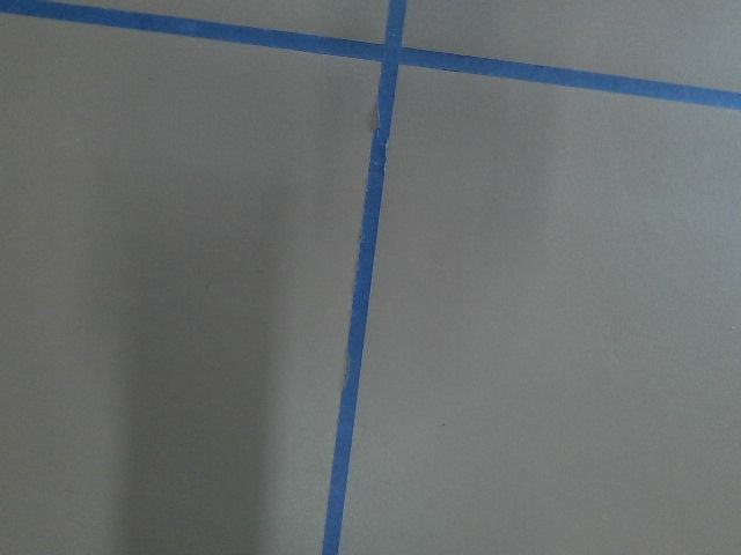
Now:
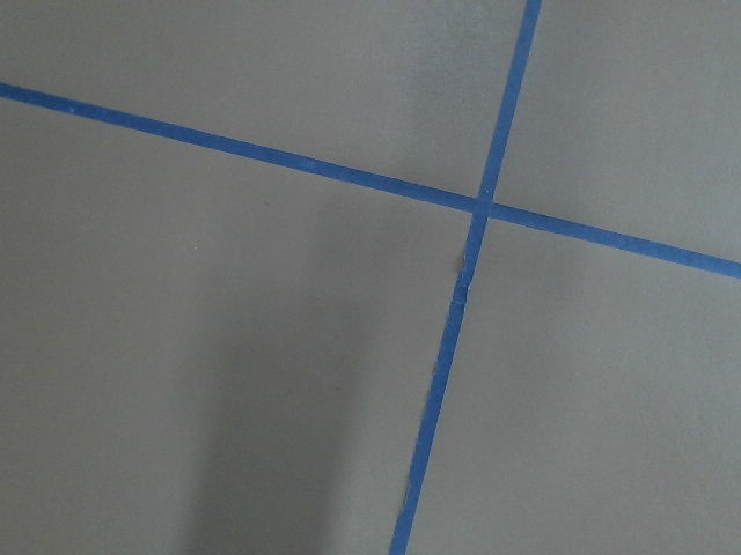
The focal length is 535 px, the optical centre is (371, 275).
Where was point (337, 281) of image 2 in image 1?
[242, 156]
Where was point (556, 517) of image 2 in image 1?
[500, 368]
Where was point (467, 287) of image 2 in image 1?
[384, 145]
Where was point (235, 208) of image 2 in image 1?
[114, 88]
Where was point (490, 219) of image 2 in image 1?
[401, 66]
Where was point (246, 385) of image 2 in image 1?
[161, 282]
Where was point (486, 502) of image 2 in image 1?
[429, 364]
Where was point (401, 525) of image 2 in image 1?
[346, 399]
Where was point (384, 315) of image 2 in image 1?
[300, 187]
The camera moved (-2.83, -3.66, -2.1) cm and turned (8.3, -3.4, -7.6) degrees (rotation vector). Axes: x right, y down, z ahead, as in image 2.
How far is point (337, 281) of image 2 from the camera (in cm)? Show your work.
Same point in image 1: (242, 156)
Lens distortion: small
Corrected for the turn = (242, 156) rotated by (-8.3, 3.4, 7.6) degrees = (289, 223)
Parallax in y = 223 − 281 = -58 px
Pixels from centre = 223 − 275 = -52 px
Depth = (focal length × move down − pixels from centre × move ahead) / parallax = (535 × (-3.66) − (-52) × (-2.1)) / (-58) = (-1958.1 − 109.2) / (-58) = -2067.3 / (-58) = 35.6 cm
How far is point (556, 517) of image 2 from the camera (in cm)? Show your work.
Same point in image 1: (500, 368)
Lens distortion: small
Corrected for the turn = (500, 368) rotated by (-8.3, 3.4, 7.6) degrees = (520, 472)
Parallax in y = 472 − 517 = -45 px
Pixels from centre = 472 − 275 = 197 px
Depth = (focal length × move down − pixels from centre × move ahead) / parallax = (535 × (-3.66) − 197 × (-2.1)) / (-45) = (-1958.1 − (-413.7)) / (-45) = -1544.4 / (-45) = 34.3 cm
